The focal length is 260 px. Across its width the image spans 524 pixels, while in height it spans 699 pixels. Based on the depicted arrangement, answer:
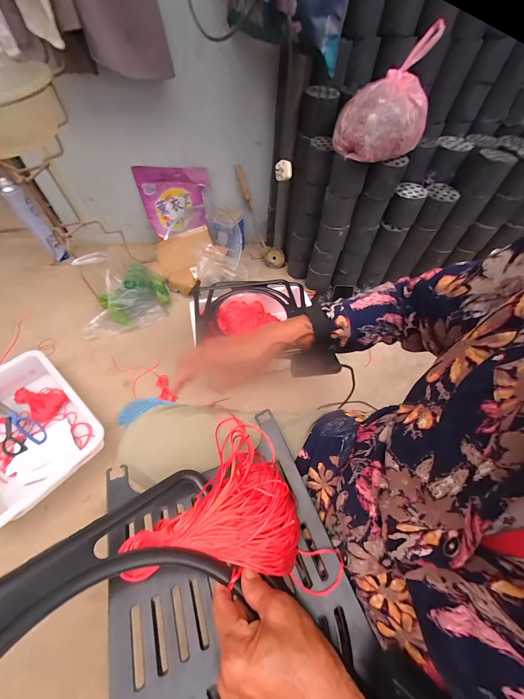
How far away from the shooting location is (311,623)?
0.208 meters

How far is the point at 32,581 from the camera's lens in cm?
20.9

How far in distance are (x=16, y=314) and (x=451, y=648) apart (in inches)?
56.48

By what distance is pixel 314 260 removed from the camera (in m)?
1.011

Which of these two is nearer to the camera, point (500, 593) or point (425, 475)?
point (500, 593)

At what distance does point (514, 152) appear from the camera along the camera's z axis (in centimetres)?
78.8

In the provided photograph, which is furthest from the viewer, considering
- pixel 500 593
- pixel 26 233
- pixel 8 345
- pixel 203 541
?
pixel 26 233

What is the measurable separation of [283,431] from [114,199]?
48.27 inches

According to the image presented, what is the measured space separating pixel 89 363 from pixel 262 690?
3.091ft

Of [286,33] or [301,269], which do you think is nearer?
[286,33]

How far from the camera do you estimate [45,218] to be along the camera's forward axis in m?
1.067

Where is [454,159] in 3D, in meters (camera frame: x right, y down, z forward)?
(0.603, -0.594, 0.818)

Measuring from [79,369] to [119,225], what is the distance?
720 mm

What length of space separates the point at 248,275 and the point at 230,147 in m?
0.484

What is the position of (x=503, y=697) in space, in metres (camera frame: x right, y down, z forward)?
(0.141, 0.203, 0.153)

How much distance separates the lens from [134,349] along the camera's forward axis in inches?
37.20

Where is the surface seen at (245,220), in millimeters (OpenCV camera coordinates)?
(-77, -600, 1219)

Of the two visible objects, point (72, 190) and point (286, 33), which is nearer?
point (286, 33)

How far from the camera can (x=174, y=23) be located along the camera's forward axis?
0.711m

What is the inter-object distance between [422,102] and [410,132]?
2.35 inches

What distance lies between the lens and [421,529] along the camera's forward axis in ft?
0.690

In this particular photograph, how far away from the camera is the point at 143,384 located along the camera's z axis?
86.5cm

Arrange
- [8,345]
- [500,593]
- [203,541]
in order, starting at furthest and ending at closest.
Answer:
[8,345] → [203,541] → [500,593]
